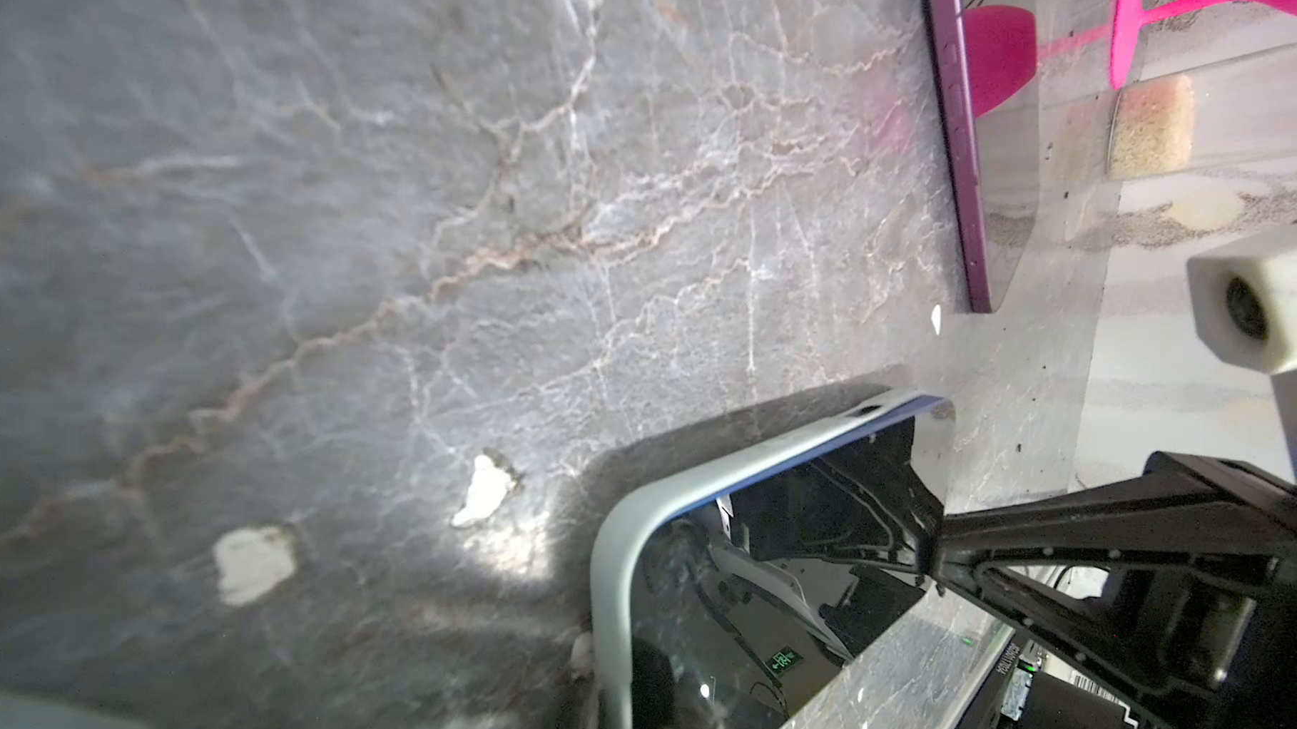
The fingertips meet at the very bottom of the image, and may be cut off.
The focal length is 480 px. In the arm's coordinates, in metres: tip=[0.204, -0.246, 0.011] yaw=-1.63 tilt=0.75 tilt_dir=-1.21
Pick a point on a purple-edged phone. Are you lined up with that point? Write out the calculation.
Purple-edged phone: at (980, 31)
Where the gripper would land if lowered vertically: (624, 696)
Error right in the image ≈ 0.145 m
Error up in the image ≈ 0.154 m
Image right, in the arm's axes = (cos(yaw), sin(yaw)) = (cos(-1.63), sin(-1.63)) = (-0.059, -0.998)
Image up, in the arm's axes = (-sin(yaw), cos(yaw)) = (0.998, -0.059)
Move = error right * image right + error up * image up = 0.145 * (-0.059, -0.998) + 0.154 * (0.998, -0.059) = (0.145, -0.154) m
Target = tip + move = (0.204, -0.246) + (0.145, -0.154) = (0.349, -0.400) m
Distance to move = sqrt(0.145^2 + (-0.154)^2) = 0.212 m
Lined up (within 0.02 m)? 0.212 >= 0.02, so no
